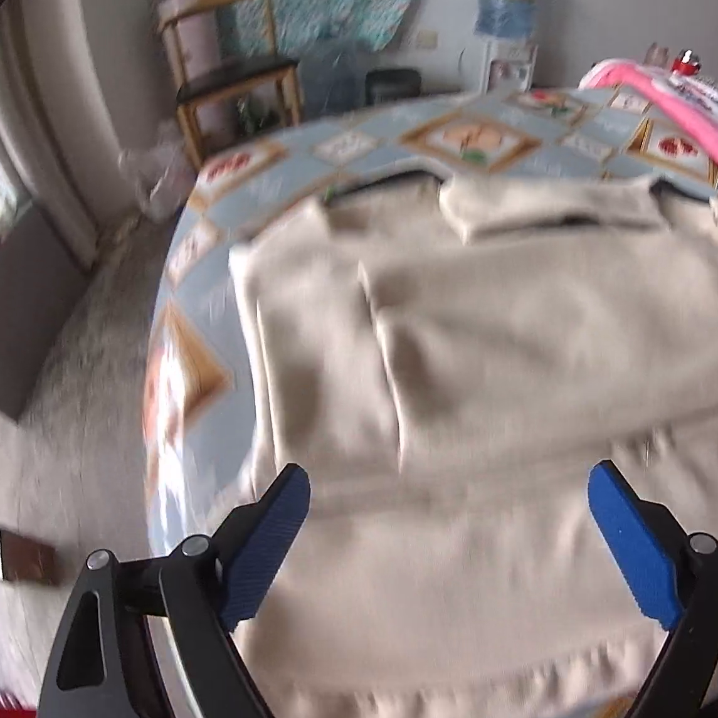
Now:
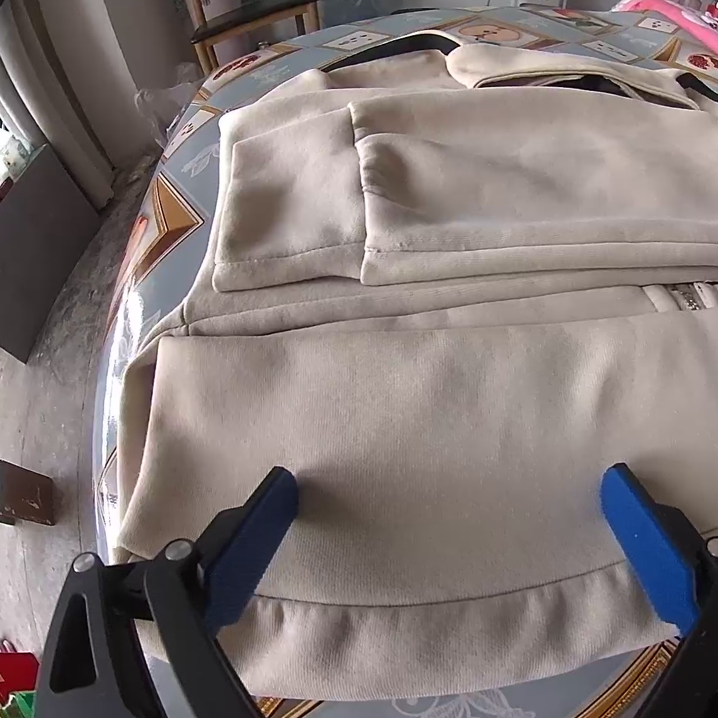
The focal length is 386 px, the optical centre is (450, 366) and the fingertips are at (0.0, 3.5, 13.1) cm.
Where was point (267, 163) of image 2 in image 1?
[295, 338]
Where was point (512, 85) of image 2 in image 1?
[504, 239]
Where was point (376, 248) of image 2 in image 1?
[410, 450]
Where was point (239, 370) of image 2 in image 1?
[318, 542]
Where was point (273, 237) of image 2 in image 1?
[321, 430]
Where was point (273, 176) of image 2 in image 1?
[304, 355]
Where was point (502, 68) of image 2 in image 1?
[493, 211]
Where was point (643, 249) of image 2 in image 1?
[612, 423]
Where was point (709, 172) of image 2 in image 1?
[676, 309]
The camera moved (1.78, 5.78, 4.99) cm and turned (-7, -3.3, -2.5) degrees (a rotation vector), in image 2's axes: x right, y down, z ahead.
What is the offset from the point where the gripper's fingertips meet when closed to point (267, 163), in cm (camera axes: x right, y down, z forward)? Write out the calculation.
Same point in image 1: (295, 338)
Lens distortion: too large to triangulate
Depth by eye ≈ 16.2 cm
Right of the camera ≈ -9.4 cm
Down from the camera ≈ -10.4 cm
Offset = (right, down, depth) - fingertips = (-9.4, -10.4, 16.2) - (0.0, 3.5, 13.1) = (-9.4, -13.9, 3.1) cm
Between the fingers? no
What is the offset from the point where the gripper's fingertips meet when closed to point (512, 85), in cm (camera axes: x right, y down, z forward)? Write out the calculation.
Same point in image 1: (504, 239)
Lens distortion: too large to triangulate
Depth by eye ≈ 20.4 cm
Right of the camera ≈ 4.1 cm
Down from the camera ≈ -18.6 cm
Offset = (right, down, depth) - fingertips = (4.1, -18.6, 20.4) - (0.0, 3.5, 13.1) = (4.1, -22.1, 7.3) cm
Between the fingers? no
